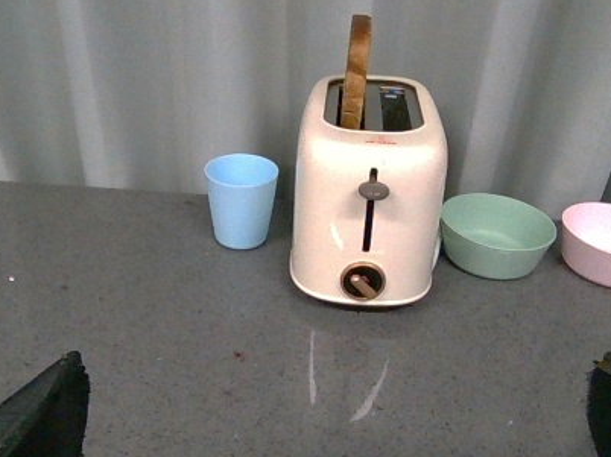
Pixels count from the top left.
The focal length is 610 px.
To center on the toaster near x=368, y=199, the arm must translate right.
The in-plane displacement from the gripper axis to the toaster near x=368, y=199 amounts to 60 millimetres to the right and 134 millimetres down.
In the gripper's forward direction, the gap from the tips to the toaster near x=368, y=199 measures 349 millimetres.
